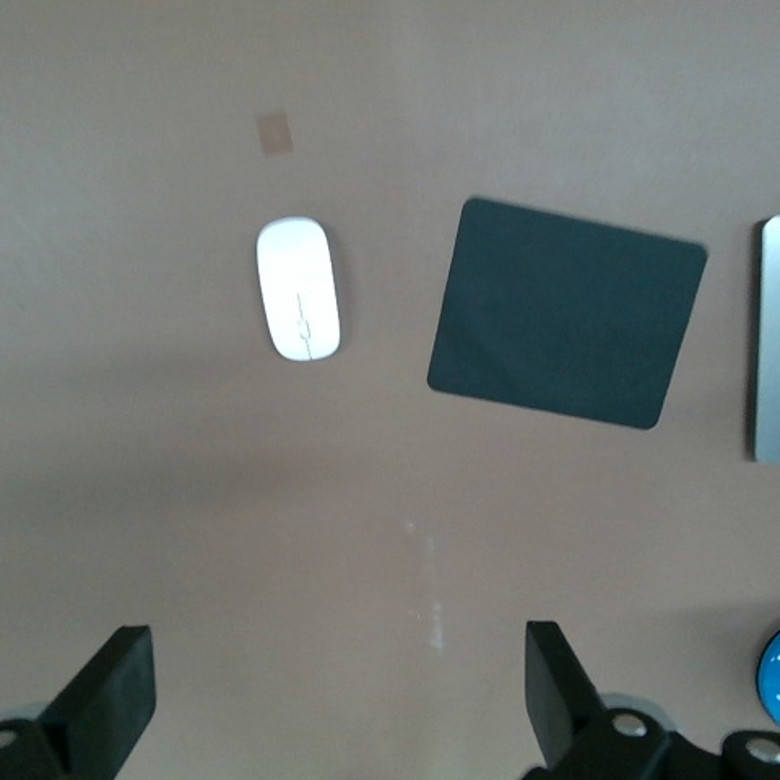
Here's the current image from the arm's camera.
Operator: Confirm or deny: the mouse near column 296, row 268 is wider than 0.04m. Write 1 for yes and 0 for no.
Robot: 1
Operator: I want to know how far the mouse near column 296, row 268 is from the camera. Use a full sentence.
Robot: The range from the camera to the mouse near column 296, row 268 is 0.509m.
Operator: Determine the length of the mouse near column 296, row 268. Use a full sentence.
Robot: The overall length of the mouse near column 296, row 268 works out to 0.116m.
